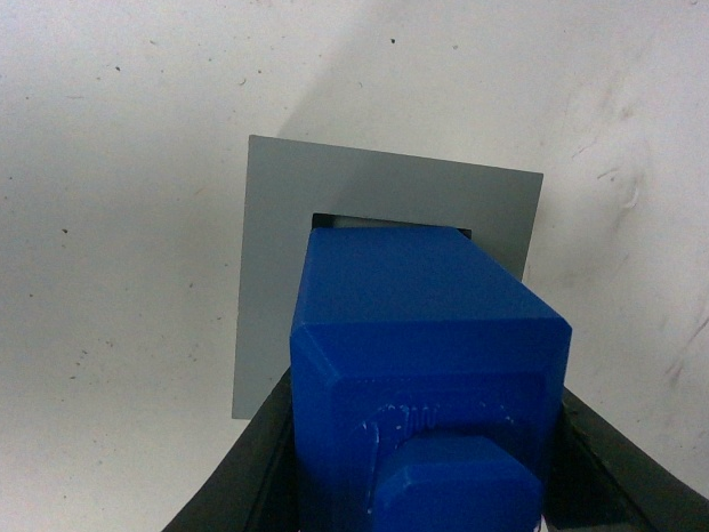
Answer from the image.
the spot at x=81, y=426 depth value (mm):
215
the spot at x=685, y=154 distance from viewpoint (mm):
222
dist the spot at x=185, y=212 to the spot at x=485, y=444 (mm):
171
